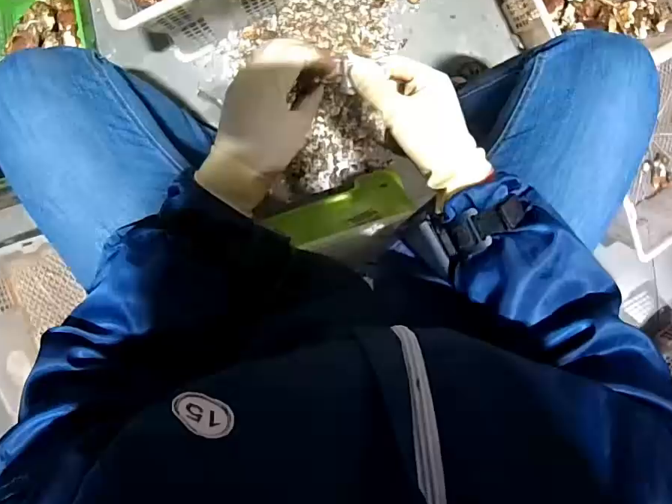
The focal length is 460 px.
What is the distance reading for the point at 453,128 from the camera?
0.37 m

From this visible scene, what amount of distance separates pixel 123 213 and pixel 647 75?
0.49 meters

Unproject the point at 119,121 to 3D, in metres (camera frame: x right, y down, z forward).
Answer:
(-0.194, -0.110, 0.369)

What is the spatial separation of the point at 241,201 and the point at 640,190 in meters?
0.93

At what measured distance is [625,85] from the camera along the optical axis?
1.096 feet

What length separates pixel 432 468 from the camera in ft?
0.61

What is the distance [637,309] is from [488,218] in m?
0.88

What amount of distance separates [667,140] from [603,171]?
0.74 meters

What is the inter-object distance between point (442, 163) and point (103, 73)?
0.32 m

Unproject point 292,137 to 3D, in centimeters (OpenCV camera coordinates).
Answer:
(-3.6, -9.3, 36.9)

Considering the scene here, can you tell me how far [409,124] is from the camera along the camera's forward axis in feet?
1.21

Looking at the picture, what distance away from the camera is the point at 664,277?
101.2 cm

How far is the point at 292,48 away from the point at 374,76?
0.08 meters

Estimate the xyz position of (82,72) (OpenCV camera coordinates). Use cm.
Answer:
(-23.4, -15.4, 35.3)

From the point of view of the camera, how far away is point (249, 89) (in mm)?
334

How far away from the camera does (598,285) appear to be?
1.139ft

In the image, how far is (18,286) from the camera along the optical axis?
80.0 centimetres

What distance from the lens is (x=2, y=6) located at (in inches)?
23.56
